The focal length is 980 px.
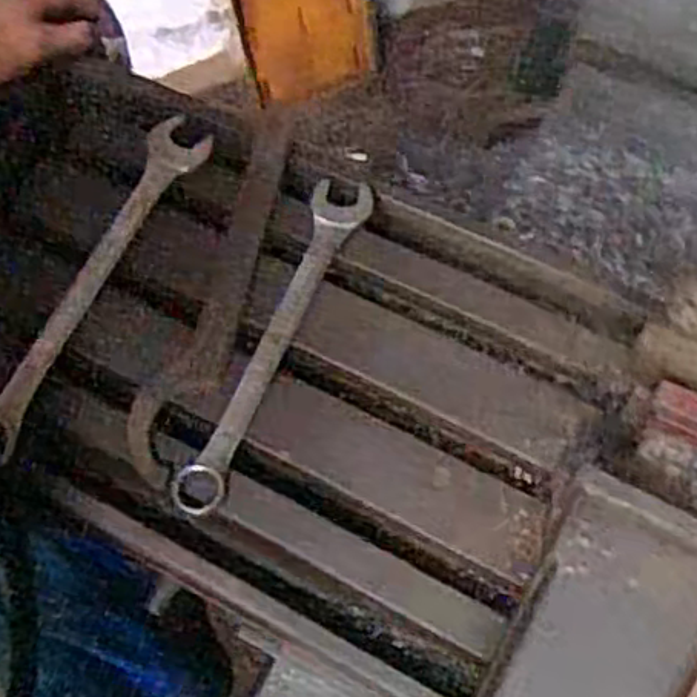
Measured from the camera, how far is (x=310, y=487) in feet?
1.736

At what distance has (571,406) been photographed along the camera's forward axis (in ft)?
1.784

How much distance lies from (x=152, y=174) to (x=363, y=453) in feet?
0.721

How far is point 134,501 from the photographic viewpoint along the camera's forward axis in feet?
1.711

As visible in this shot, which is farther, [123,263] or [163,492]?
[123,263]

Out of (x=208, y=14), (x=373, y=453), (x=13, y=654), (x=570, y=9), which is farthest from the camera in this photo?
(x=208, y=14)

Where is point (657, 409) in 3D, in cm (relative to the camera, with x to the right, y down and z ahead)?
(14.3, 2.8, 45.9)

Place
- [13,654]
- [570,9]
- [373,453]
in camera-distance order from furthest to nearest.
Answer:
[570,9] > [373,453] > [13,654]

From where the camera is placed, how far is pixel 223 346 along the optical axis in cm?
56.4

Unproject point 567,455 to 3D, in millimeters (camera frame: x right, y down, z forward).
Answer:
(117, 57, 529)

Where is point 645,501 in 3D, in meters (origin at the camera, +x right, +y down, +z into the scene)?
(0.123, 0.063, 0.411)

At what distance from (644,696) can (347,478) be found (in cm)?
20.0

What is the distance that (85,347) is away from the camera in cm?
55.7

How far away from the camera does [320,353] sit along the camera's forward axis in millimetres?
563

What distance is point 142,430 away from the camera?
53.8 centimetres

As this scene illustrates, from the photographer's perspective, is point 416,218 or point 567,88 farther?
point 567,88

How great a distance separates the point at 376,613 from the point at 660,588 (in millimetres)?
163

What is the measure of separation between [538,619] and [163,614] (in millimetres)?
290

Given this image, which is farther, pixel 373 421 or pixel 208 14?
pixel 208 14

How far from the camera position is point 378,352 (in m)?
0.564

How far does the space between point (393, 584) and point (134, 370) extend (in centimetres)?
18.9

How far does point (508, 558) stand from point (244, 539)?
0.453ft

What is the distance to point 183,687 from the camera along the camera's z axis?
62.3 centimetres
